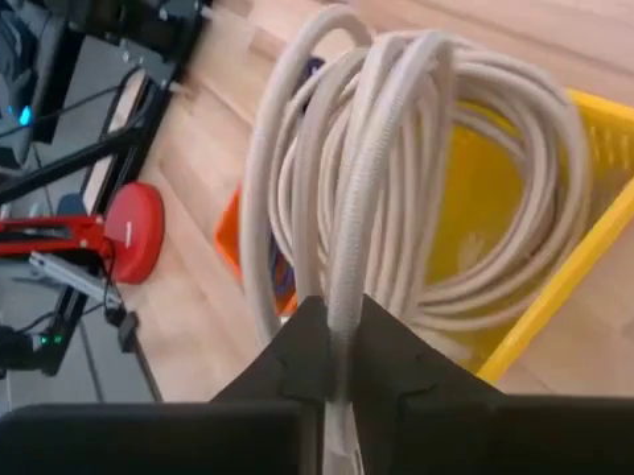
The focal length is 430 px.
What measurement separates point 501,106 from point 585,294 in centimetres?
11.5

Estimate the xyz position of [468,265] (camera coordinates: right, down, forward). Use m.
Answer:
(0.093, 0.018, 0.271)

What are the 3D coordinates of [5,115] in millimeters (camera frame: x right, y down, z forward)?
(-795, -313, 1047)

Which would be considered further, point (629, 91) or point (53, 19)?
point (53, 19)

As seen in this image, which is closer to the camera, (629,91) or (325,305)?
(325,305)

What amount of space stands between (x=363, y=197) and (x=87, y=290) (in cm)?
65.3

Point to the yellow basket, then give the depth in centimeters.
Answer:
(535,304), 18.6 centimeters

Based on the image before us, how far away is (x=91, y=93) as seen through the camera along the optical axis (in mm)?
838

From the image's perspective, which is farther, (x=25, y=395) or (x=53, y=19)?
(x=25, y=395)

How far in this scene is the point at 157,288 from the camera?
55.7 cm

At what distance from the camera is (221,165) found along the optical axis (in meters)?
0.49

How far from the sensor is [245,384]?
6.2 centimetres

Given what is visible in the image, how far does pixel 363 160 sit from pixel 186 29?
568 millimetres

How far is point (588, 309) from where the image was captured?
235 millimetres

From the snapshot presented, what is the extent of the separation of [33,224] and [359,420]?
1.873 ft

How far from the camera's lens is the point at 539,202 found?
203 millimetres

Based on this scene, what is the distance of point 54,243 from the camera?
1.771 feet

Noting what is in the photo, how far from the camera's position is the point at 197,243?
0.51 meters
